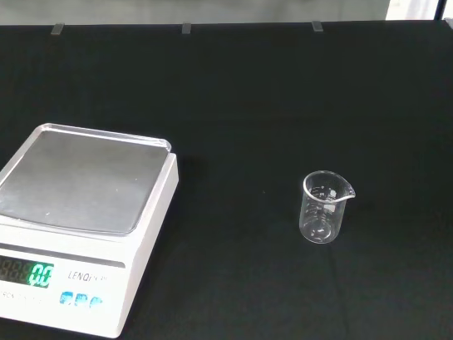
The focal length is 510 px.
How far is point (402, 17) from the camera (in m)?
1.38
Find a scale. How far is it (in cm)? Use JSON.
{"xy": [69, 228], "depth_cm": 55.2}
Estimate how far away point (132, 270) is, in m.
0.54
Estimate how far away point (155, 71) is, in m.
0.91
